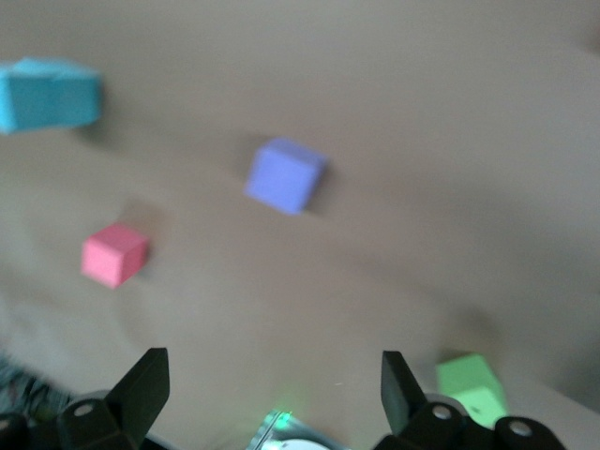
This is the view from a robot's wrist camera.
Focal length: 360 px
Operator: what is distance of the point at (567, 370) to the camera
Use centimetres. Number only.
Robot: 46.6
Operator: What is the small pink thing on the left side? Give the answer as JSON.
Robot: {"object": "block"}
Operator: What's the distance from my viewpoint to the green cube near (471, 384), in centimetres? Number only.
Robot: 44.4
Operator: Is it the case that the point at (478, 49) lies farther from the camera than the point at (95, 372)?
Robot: No
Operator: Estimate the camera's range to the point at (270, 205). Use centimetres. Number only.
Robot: 48.2
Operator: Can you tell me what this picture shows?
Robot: A slightly blurry view past a gripper's black fingers shows several colourful blocks scattered on a plain greyish-beige surface.
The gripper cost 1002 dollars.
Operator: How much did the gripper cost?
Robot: 1002 dollars
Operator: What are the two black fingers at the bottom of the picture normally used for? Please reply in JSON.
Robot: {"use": "gripping and picking up objects"}
